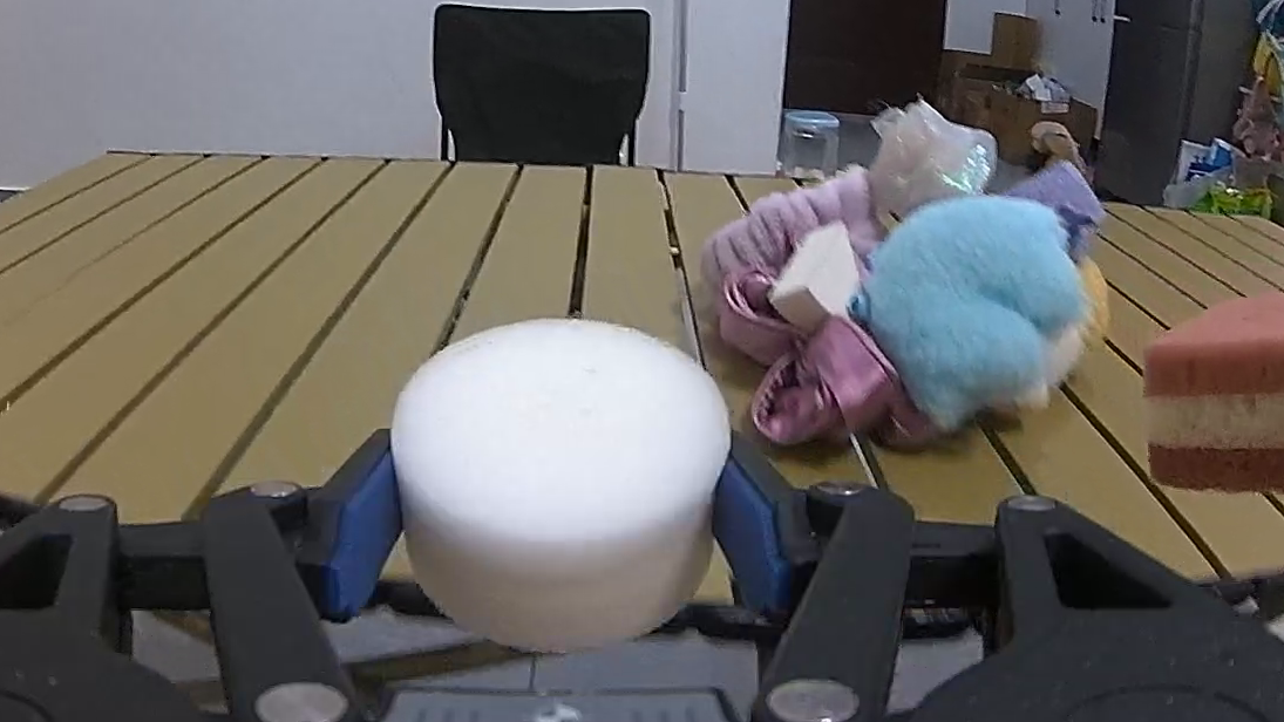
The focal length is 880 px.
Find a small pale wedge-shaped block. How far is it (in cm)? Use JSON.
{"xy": [813, 281], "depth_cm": 33.4}
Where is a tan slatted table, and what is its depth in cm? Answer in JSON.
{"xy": [238, 322], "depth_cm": 42.2}
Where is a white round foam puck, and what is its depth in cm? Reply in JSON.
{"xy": [563, 486], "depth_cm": 12.0}
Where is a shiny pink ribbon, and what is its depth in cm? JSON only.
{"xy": [813, 393], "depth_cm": 30.5}
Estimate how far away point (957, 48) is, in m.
4.046
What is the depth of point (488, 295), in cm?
47.1
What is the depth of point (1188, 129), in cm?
229.7
